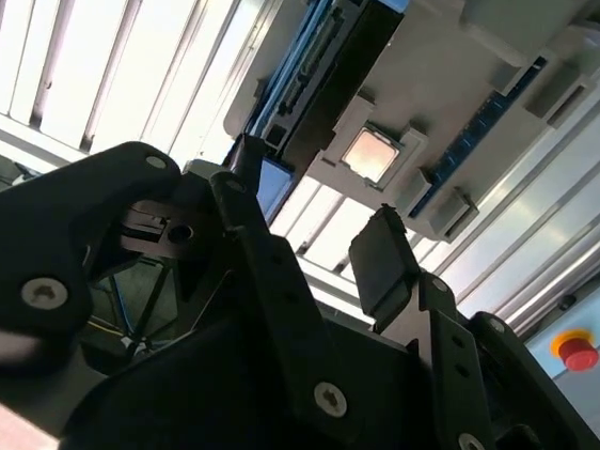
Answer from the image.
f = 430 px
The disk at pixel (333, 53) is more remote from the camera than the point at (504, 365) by 4.1 cm.
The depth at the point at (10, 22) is 28.2 cm.
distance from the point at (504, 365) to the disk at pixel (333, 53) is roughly 11.0 cm
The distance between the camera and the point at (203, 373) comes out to 6.7 cm.
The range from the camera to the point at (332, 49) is 14.6 cm.
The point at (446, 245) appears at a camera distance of 37.9 cm.
